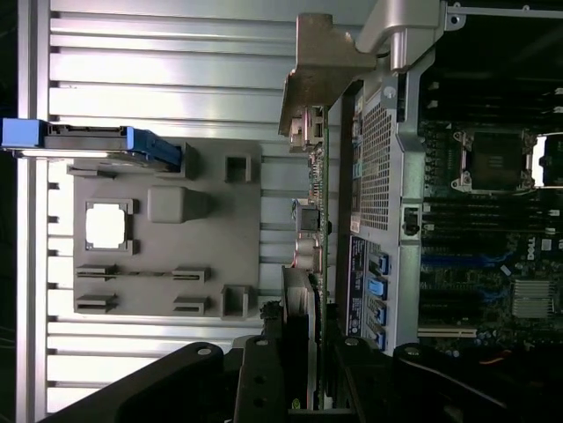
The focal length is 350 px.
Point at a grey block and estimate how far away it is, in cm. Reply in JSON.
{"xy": [172, 204], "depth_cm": 26.6}
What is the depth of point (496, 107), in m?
0.392
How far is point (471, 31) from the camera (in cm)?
26.9
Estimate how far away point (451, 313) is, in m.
0.402
